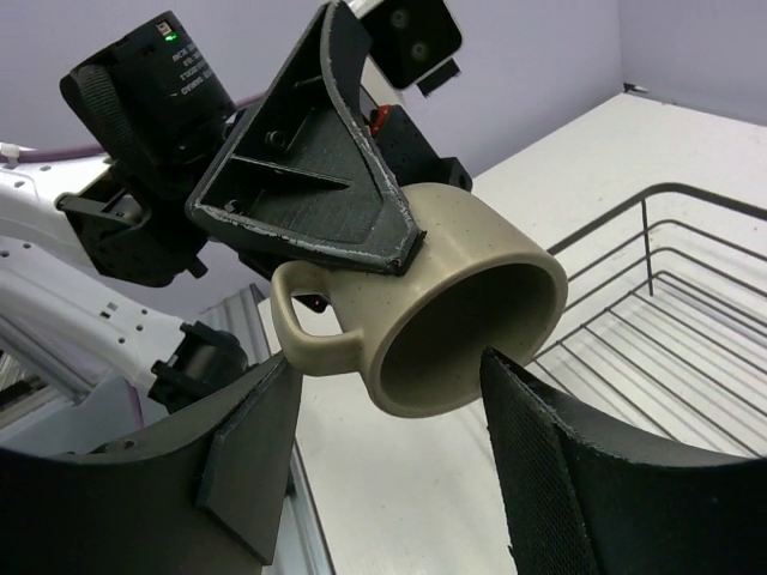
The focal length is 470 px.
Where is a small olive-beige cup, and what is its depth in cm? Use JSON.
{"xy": [481, 286], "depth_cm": 15.1}
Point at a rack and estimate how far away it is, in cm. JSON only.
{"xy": [659, 342], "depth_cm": 43.2}
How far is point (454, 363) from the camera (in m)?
0.15
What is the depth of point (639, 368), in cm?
41.9
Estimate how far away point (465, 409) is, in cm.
46.1
